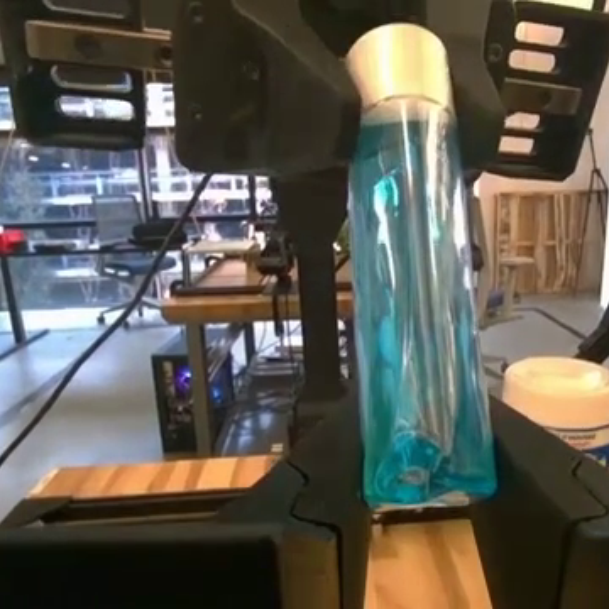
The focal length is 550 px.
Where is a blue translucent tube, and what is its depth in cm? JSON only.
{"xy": [427, 438], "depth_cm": 7.8}
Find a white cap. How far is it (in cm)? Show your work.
Position in the image: (396, 58)
Endpoints: (347, 65), (447, 65)
Apparent size = 447 - 347 = 100 px
Physical size ≈ 1.9 cm
Distance from the camera = focal length × physical size / apparent size = 550 × 1.9 / 100 = 10.4 cm
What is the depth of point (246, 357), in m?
3.10
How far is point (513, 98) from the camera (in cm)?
18.4
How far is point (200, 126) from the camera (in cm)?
14.7
